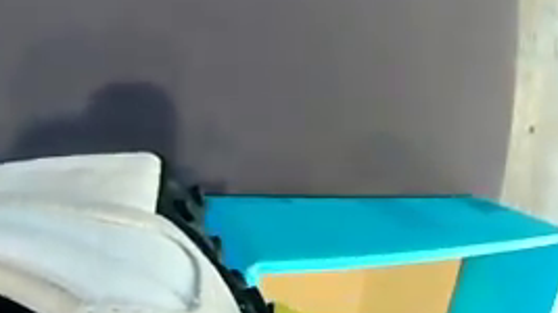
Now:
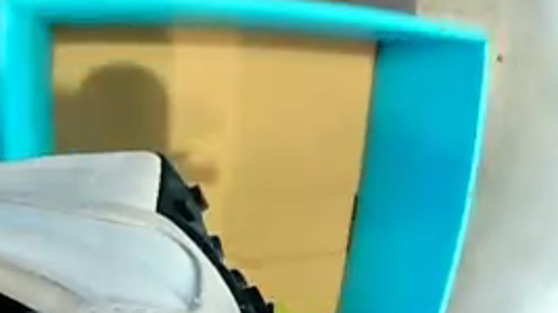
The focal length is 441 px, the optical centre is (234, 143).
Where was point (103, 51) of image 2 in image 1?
hidden
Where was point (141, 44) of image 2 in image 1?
hidden
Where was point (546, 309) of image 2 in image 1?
out of view
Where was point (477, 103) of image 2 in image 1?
out of view
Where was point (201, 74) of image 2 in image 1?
hidden
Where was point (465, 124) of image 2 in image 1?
[545, 288]
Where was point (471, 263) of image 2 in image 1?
hidden
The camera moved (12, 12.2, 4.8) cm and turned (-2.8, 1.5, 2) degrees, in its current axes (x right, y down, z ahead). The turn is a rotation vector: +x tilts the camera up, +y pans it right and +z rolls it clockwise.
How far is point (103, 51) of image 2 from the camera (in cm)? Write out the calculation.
Match in image 1: hidden, so can't triangulate
Depth ≈ 32.9 cm
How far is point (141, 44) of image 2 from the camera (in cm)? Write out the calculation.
Match in image 1: hidden, so can't triangulate
Depth ≈ 33.4 cm
